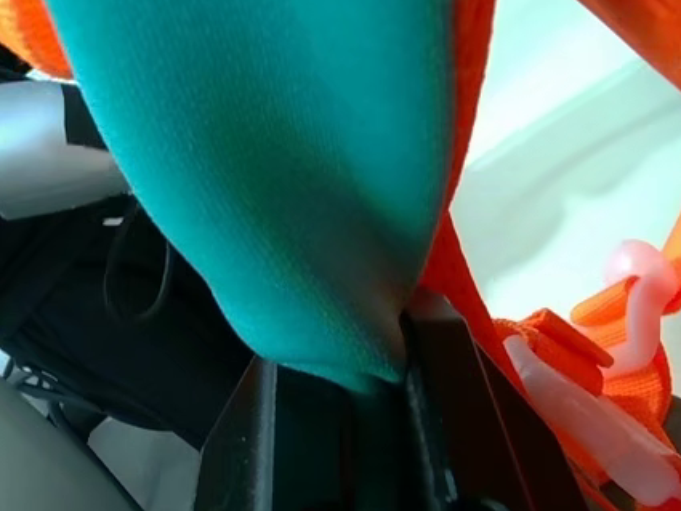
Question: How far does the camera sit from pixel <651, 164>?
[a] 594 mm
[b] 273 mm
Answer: [b] 273 mm

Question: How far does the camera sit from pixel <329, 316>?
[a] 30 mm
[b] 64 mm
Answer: [b] 64 mm

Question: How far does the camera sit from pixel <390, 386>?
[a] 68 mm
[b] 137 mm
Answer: [a] 68 mm

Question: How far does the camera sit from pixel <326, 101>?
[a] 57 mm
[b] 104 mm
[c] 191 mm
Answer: [a] 57 mm

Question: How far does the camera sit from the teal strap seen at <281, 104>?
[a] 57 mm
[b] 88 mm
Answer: [a] 57 mm

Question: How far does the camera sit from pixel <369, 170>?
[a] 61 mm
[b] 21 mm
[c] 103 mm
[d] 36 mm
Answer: [a] 61 mm

